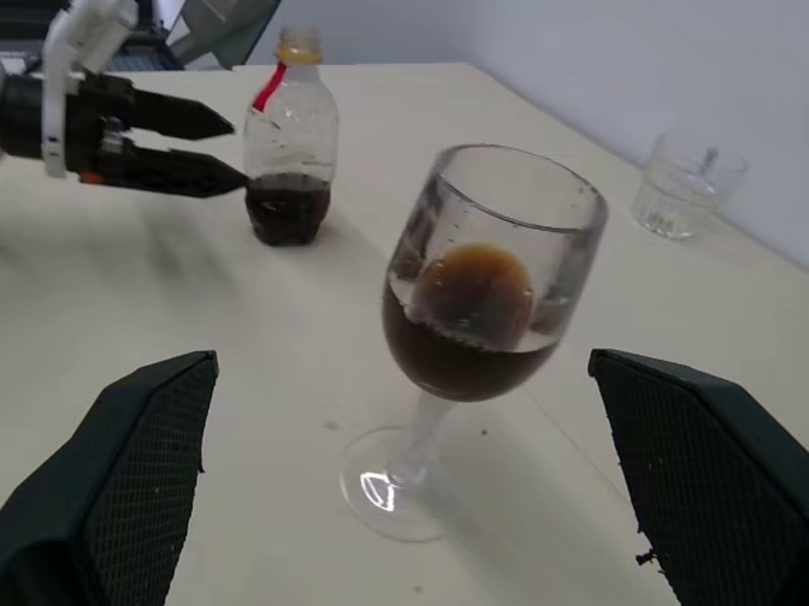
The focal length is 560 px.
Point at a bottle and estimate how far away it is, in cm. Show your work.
Position in the image: (291, 122)
Endpoints: (291, 27), (291, 244)
Apparent size = 244 - 27 = 217 px
Real size: about 14.5 cm
Distance from the camera = focal length * real size / apparent size = 560 * 14.5 / 217 = 37.4 cm
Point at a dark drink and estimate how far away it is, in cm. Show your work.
Position in the image: (288, 204)
Endpoints: (248, 210), (326, 210)
Apparent size = 326 - 248 = 78 px
Real size: about 5.6 cm
Distance from the camera = focal length * real size / apparent size = 560 * 5.6 / 78 = 40.2 cm
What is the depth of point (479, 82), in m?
0.795
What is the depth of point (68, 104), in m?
0.308
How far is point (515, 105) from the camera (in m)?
0.749
